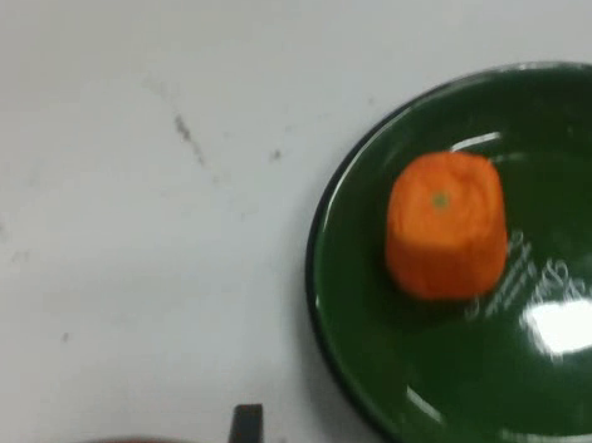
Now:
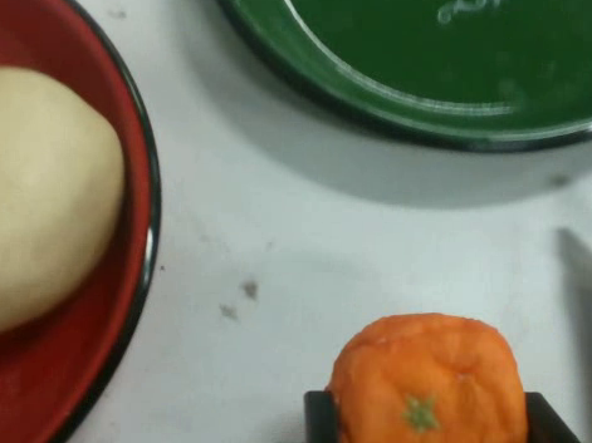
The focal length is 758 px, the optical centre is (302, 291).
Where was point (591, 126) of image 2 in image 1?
out of view
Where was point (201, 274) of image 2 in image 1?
out of view
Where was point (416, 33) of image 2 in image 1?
[547, 383]
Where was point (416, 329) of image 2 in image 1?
out of view
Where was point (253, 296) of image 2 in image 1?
out of view
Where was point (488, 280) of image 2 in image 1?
out of view
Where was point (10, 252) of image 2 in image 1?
out of view
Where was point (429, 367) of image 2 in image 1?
out of view
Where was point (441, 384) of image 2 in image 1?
out of view
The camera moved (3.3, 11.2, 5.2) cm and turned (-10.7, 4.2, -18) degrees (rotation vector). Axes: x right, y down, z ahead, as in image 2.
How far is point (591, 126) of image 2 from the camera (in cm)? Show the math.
In image 1: out of view, so can't triangulate
Depth by eye ≈ 27.5 cm
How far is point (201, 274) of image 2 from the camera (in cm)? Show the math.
In image 1: out of view, so can't triangulate
Depth by eye ≈ 28.6 cm
